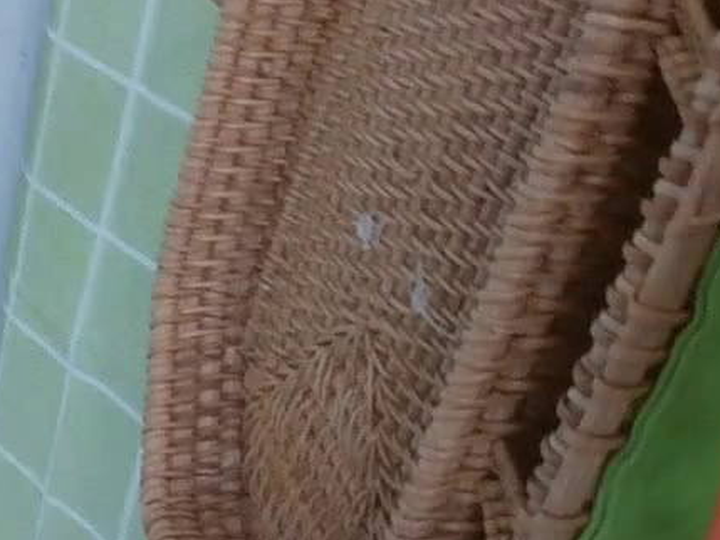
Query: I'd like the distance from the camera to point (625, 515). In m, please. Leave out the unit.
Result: 0.202
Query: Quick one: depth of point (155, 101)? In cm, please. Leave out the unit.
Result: 45.6
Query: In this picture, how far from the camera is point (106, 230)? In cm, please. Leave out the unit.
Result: 47.5
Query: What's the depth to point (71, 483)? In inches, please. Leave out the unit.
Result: 19.3
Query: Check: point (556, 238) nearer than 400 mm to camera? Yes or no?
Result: yes
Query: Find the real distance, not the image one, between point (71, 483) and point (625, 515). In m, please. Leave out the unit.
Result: 0.319
